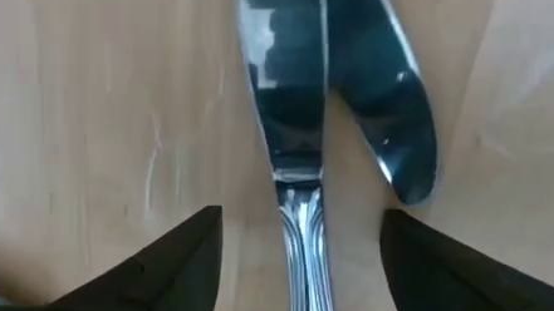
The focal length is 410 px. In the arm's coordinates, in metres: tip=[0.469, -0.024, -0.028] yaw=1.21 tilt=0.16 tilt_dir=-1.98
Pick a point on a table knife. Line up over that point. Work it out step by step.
Table knife: pixel (295, 162)
Where the gripper would land: (306, 221)
Error right in the image ≈ -0.002 m
Error up in the image ≈ 0.027 m
Image right, in the arm's axes = (cos(yaw), sin(yaw)) = (cos(1.21), sin(1.21)) = (0.353, 0.936)
Image up, in the arm's axes = (-sin(yaw), cos(yaw)) = (-0.936, 0.353)
Move = error right * image right + error up * image up = -0.002 * (0.353, 0.936) + 0.027 * (-0.936, 0.353) = (-0.026, 0.008) m
Target = tip + move = (0.469, -0.024) + (-0.026, 0.008) = (0.443, -0.016) m
Length of the move = sqrt((-0.026)^2 + 0.008^2) = 0.027 m
Lined up before the move (within 0.02 m)? 0.027 >= 0.02, so no
